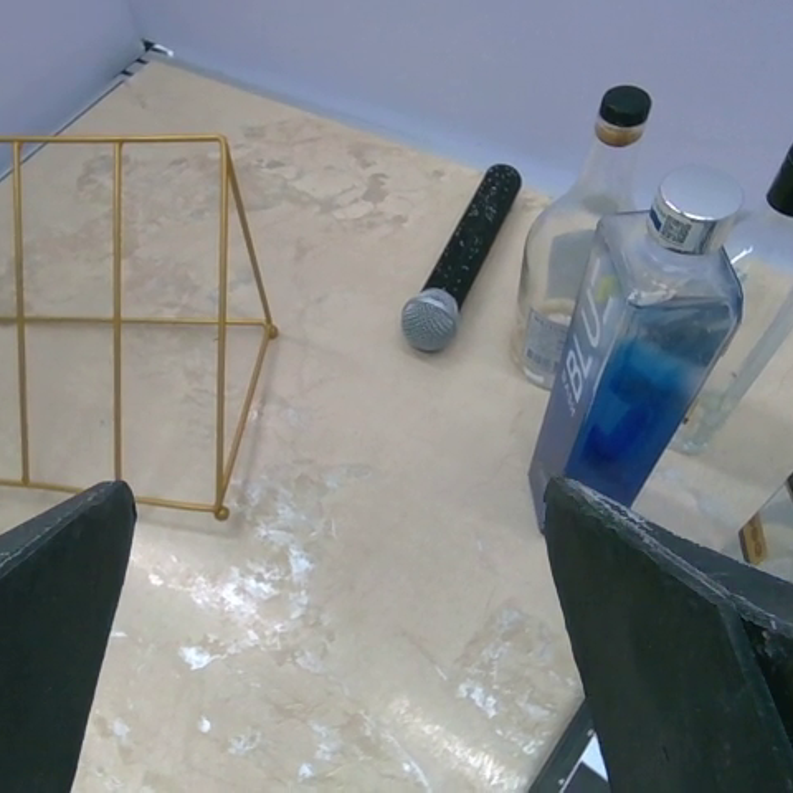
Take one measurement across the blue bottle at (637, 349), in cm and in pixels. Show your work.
Actual size ~ 7.0 cm
Edge pixels: (572, 330), (708, 370)
Apparent size = sqrt((708 - 572)**2 + (370 - 330)**2) = 142 px
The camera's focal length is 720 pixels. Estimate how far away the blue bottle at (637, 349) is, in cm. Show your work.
Distance from the camera = focal length * actual size / apparent size = 720 * 7.0 / 142 = 35.5 cm
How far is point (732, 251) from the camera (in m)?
0.430
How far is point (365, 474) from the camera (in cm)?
58.9
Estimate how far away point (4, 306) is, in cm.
72.7
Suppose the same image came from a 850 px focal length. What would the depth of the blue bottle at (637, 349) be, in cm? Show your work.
Distance from the camera = focal length * actual size / apparent size = 850 * 7.0 / 142 = 41.9 cm
